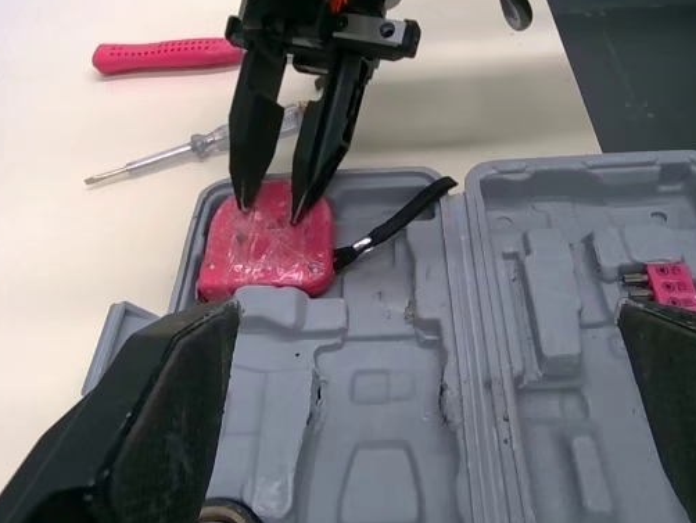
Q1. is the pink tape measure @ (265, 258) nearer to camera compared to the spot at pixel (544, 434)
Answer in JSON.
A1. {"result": false}

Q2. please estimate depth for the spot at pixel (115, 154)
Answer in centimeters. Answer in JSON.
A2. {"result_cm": 34.4}

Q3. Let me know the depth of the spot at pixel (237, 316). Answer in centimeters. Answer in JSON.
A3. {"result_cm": 10.1}

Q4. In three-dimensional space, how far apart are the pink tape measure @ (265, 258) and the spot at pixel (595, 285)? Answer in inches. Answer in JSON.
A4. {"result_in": 5.6}

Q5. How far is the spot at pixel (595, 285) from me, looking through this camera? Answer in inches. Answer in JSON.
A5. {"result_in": 8.7}

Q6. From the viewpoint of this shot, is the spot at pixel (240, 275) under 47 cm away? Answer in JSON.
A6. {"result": true}

